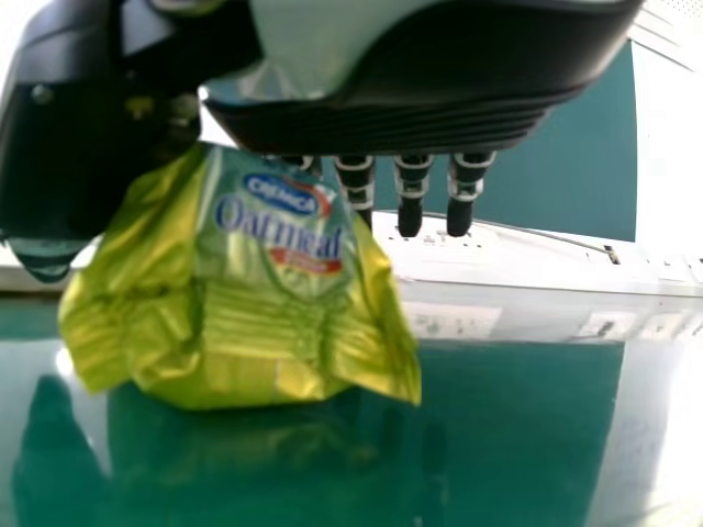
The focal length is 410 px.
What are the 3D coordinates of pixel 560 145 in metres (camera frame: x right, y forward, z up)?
(0.338, 0.694, 0.216)

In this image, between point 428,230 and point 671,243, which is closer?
point 428,230

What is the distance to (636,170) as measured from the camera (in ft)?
2.392

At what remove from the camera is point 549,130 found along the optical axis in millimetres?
689

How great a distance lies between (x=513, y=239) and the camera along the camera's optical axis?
25.21 inches

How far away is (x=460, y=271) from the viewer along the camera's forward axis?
1.888 feet

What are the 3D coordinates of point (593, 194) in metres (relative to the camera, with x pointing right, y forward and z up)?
(0.409, 0.709, 0.129)

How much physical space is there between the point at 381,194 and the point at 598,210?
415mm

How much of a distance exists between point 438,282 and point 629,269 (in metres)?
0.373

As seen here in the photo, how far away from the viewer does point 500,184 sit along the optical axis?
675mm

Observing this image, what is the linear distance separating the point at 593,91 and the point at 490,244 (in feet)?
1.332

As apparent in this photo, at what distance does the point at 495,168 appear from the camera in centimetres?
67.3

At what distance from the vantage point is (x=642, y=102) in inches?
28.83

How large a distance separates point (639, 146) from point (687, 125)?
195 millimetres

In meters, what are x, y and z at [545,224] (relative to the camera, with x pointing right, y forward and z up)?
(0.299, 0.690, 0.069)

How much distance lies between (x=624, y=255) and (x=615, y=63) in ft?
1.326

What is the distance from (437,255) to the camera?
576 millimetres

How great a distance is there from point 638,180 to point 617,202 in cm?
8.1

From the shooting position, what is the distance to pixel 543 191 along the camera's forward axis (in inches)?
27.13
